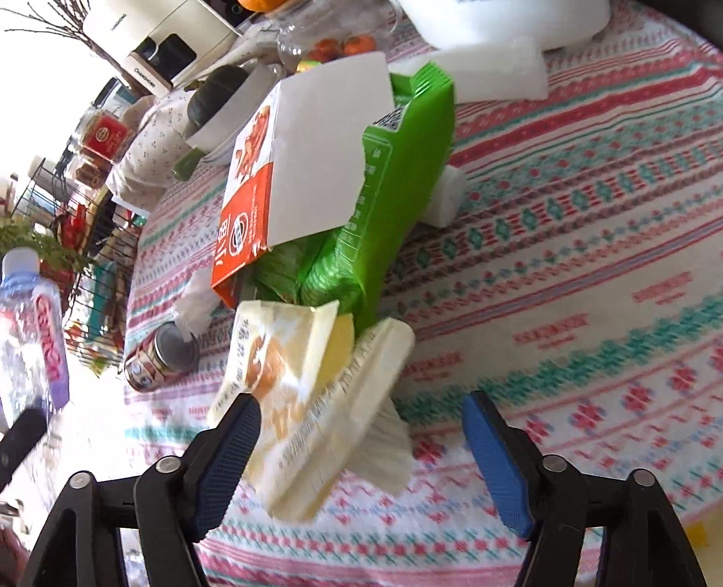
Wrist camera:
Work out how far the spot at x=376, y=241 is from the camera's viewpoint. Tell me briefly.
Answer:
About 14.2cm.
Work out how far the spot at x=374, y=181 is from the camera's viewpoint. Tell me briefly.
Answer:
About 12.1cm.
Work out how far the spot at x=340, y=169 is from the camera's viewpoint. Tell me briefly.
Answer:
About 14.3cm.
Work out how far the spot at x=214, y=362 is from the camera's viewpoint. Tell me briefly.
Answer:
About 28.7cm.
